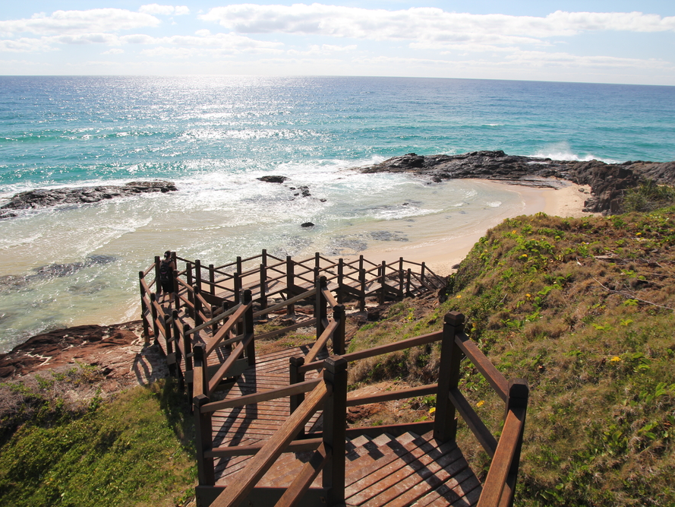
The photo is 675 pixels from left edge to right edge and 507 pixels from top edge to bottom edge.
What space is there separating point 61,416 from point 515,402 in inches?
353

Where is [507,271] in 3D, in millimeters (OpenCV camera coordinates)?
(3485, 372, 9091)

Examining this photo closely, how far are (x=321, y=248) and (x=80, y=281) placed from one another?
1123 cm

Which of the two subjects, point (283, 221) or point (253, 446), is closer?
point (253, 446)

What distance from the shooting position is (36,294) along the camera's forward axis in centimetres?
1861

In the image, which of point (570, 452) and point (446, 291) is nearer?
point (570, 452)

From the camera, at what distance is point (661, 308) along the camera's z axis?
6.39m

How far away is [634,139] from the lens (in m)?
65.1

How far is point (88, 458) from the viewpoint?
7.49m

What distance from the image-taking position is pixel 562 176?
1582 inches

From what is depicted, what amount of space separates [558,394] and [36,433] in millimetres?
8632

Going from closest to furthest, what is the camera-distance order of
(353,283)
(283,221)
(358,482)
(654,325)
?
(358,482)
(654,325)
(353,283)
(283,221)

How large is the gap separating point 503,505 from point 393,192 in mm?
34357

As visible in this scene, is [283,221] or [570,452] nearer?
[570,452]

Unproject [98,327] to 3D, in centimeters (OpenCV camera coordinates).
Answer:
(-795, 245, 1507)

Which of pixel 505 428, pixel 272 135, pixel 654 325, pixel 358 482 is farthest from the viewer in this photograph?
pixel 272 135

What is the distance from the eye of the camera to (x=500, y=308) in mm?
8001

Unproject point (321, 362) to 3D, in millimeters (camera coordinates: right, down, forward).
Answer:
(-161, 1112, 4591)

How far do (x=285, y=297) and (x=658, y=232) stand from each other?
10.8 m

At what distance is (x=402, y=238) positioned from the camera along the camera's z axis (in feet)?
83.0

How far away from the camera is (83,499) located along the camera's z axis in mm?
6565

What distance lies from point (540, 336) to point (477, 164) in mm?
39990

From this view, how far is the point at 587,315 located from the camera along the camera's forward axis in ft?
22.2
